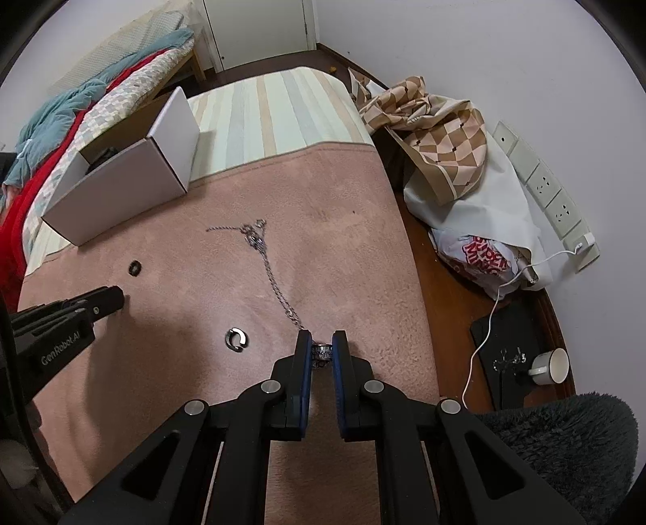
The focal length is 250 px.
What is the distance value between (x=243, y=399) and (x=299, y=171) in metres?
0.181

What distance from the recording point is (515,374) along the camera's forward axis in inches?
17.91

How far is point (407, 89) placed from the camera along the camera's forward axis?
1.668 feet

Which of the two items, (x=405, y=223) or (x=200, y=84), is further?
(x=200, y=84)

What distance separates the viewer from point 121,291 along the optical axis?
152mm

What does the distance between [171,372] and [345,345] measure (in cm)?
11.8

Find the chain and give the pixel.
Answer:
[271,276]

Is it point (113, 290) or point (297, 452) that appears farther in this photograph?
point (113, 290)

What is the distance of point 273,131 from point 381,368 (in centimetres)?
24.0

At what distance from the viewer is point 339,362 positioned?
9.2 centimetres

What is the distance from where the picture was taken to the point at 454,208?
538 millimetres

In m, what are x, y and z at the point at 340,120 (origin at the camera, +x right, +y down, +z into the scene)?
(0.021, -0.164, 0.229)

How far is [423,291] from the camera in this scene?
606mm

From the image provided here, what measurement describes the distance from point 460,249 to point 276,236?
501mm

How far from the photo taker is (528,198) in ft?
1.531

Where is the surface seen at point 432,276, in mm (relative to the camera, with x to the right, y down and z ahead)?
(298, 7, 621)

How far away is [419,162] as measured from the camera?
0.486 meters

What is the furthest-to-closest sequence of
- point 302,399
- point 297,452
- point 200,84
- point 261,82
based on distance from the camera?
point 200,84 → point 261,82 → point 297,452 → point 302,399
